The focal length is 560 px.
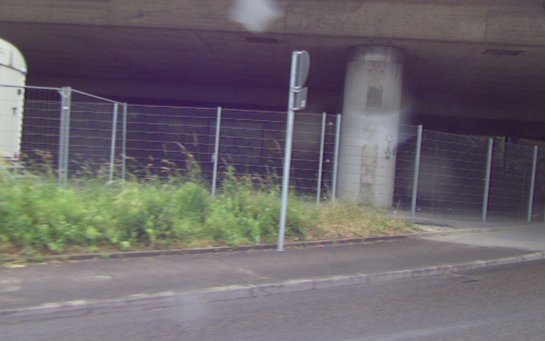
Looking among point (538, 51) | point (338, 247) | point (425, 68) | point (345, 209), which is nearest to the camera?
point (338, 247)

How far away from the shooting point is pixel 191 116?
125 feet

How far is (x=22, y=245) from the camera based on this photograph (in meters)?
7.08

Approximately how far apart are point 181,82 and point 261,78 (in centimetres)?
765

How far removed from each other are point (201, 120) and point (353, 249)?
29614 mm

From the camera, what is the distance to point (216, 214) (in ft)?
29.7

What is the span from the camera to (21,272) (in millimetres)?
6427

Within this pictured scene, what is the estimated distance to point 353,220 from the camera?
11.3 m

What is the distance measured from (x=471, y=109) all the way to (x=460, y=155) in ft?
34.7

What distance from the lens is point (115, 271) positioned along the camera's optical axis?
6739mm

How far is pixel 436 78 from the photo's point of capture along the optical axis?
21.5 meters

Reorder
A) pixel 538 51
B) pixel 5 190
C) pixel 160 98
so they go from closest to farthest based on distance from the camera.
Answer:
pixel 5 190 < pixel 538 51 < pixel 160 98

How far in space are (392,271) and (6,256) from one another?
539cm

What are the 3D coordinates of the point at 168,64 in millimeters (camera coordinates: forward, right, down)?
(22452, -4296, -4156)

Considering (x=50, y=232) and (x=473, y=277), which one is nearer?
(x=50, y=232)

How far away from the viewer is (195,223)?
30.1 feet

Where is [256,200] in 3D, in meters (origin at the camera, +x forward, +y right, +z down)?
(10.20, -0.32, 0.51)

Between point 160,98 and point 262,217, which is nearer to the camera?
point 262,217

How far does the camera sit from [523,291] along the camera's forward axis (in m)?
7.84

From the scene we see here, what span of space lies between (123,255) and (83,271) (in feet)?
3.60

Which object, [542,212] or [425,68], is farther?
[425,68]

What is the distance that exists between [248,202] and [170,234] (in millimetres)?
1872

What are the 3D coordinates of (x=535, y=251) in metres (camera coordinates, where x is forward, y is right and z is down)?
(11.23, 4.89, 1.46)
